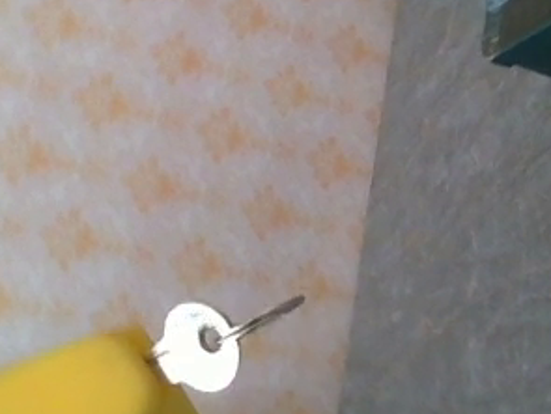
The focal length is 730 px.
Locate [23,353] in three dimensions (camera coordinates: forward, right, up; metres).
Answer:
(0.713, -0.232, -0.138)

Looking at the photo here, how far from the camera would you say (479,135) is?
559mm

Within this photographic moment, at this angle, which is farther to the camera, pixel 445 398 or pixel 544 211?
pixel 445 398

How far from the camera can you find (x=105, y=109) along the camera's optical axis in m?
0.775

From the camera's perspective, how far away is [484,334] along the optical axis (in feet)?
1.588

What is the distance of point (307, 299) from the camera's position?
79.4 centimetres

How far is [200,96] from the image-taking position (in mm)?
804

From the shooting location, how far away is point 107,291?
0.743m

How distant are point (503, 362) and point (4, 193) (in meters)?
0.502

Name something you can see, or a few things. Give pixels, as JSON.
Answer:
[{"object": "key", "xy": [208, 338]}]

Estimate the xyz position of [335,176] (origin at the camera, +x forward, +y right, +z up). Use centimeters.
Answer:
(82.8, 6.9, 3.4)

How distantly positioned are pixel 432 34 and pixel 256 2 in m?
0.229

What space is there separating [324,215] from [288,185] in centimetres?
5.1

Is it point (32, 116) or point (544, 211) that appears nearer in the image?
point (544, 211)

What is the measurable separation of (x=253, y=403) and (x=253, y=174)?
0.798ft

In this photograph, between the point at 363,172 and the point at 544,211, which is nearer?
the point at 544,211

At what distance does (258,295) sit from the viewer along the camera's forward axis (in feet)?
2.560

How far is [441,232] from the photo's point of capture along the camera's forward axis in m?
0.585
